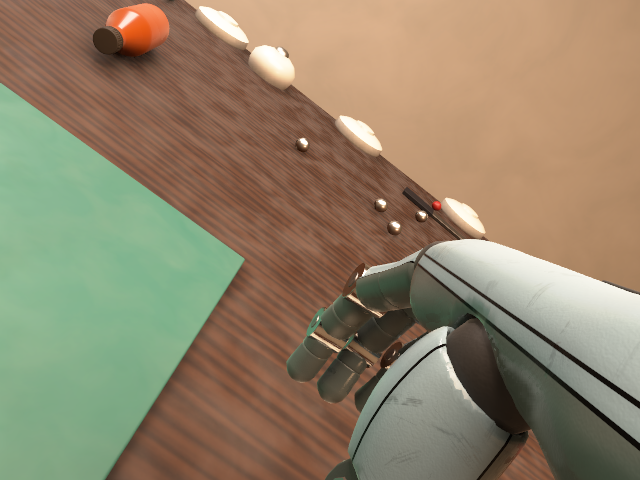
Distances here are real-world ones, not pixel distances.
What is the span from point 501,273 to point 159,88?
65.2 cm

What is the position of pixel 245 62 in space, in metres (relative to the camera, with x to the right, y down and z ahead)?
(-0.162, -0.386, 1.100)

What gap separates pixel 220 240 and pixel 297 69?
190.3 centimetres

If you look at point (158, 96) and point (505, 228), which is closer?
point (158, 96)

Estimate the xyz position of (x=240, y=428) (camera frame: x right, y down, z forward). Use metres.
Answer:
(-0.051, 0.120, 0.323)

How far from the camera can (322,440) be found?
0.362 meters

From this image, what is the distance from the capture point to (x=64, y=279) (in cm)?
31.3

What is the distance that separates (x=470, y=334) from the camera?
10.5 cm

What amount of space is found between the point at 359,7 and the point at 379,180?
52.83 inches

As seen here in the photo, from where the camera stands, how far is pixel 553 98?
2.138m

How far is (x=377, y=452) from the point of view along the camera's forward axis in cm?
10.5

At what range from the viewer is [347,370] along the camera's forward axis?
0.236 meters

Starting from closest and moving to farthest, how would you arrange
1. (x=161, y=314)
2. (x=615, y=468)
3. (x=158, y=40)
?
1. (x=615, y=468)
2. (x=161, y=314)
3. (x=158, y=40)

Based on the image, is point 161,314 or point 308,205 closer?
point 161,314

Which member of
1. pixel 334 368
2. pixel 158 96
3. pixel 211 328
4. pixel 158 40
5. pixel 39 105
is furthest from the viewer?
pixel 158 40

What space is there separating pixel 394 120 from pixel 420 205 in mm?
1259

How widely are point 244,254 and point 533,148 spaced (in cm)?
205.3

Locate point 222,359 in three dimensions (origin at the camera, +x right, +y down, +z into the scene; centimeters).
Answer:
(-6.9, 8.5, 36.0)

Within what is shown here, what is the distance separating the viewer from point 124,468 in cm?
25.6

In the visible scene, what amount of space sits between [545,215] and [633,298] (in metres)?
2.461

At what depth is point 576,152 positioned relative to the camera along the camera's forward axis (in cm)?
220.8

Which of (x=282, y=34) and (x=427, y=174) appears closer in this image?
(x=282, y=34)

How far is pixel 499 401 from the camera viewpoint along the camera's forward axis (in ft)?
0.319
